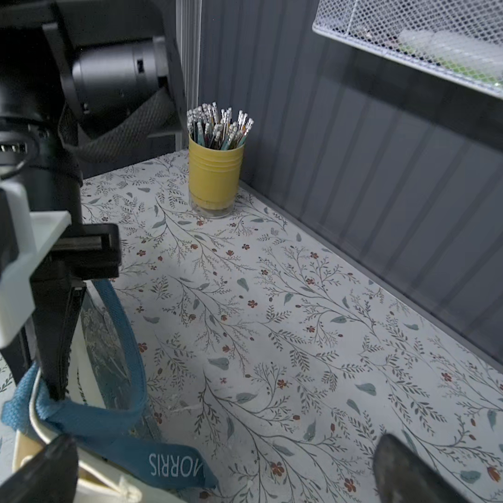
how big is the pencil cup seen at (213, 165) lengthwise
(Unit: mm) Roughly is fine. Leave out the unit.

146

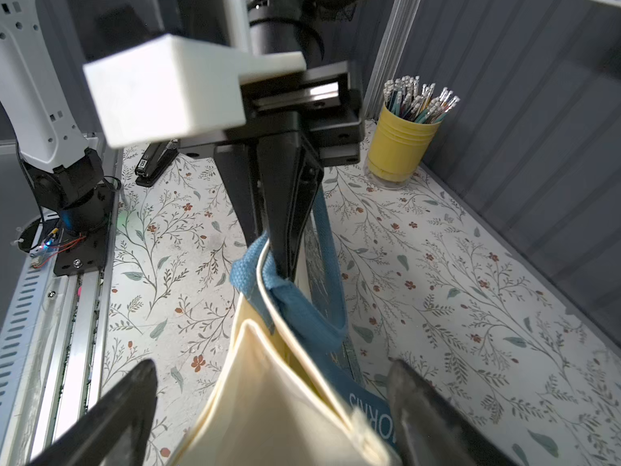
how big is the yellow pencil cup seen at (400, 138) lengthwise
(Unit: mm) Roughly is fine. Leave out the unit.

144

